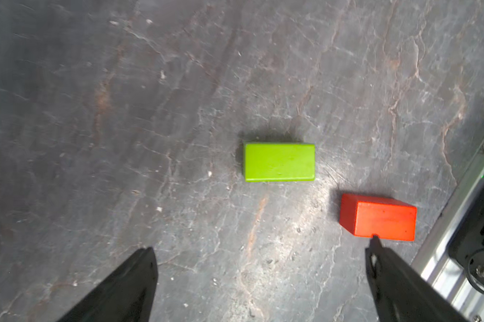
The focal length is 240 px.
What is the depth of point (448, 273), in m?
0.26
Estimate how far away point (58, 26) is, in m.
0.21
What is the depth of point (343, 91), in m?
0.24
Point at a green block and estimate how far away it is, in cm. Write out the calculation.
Position in the image: (274, 162)
Opposite edges: (244, 162), (314, 162)
Span in the image = 314 - 244 = 70 px
Actual span ≈ 6.0 cm
Depth = focal length * actual span / span in the image = 240 * 6.0 / 70 = 20.6 cm
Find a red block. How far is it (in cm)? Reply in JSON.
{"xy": [370, 214], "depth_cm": 21.4}
